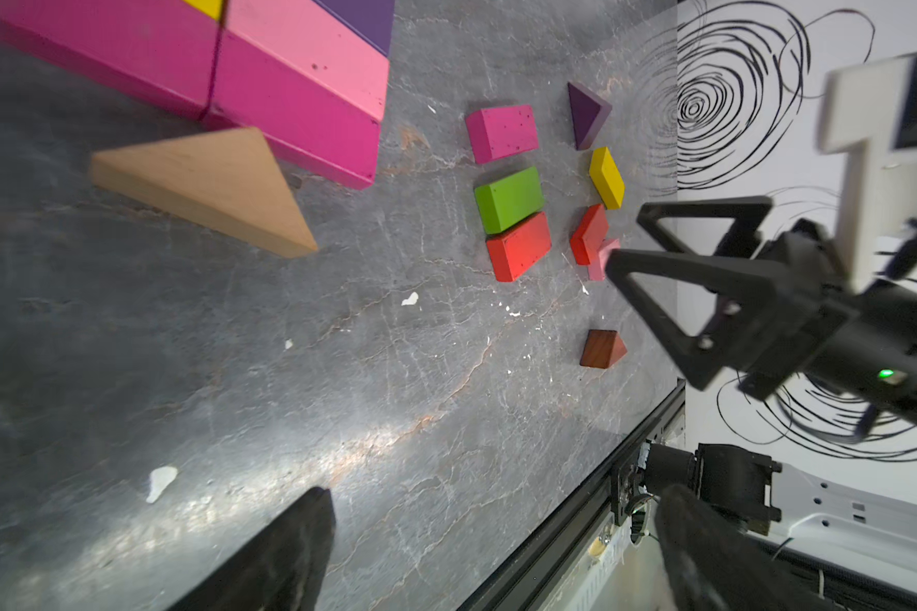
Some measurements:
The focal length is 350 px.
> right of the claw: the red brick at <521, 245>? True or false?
true
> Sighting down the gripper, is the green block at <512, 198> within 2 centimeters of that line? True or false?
false
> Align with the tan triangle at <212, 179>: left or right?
Hmm, left.
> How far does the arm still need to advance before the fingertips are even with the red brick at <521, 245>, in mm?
I'd say 175 millimeters.
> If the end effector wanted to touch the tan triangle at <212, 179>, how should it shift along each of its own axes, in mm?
Move 82 millimeters to the left, 73 millimeters up and 44 millimeters forward.
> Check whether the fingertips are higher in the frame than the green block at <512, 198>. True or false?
False.
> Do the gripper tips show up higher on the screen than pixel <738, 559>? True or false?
True.
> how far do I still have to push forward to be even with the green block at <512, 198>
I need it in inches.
I'd say 7.1 inches.
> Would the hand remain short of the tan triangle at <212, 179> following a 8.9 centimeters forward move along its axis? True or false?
false
